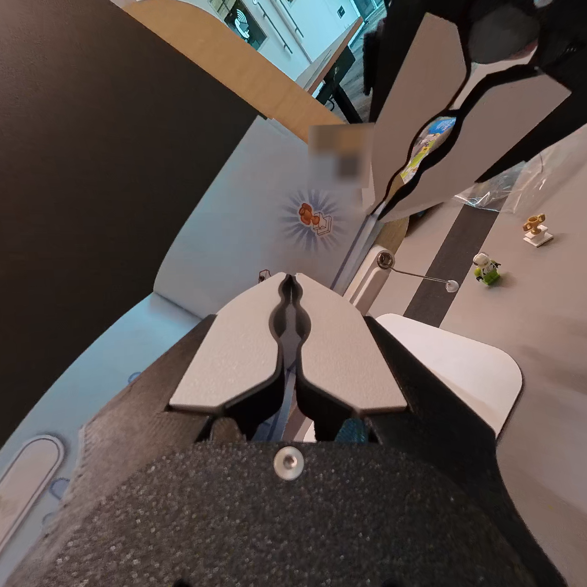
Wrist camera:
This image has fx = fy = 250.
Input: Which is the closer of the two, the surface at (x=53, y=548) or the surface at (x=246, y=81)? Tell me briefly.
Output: the surface at (x=53, y=548)
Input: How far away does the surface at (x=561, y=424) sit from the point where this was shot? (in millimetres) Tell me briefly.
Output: Estimated at 187 millimetres.
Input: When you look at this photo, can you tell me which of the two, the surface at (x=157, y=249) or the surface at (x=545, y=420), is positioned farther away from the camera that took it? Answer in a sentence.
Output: The surface at (x=545, y=420) is the more distant one.
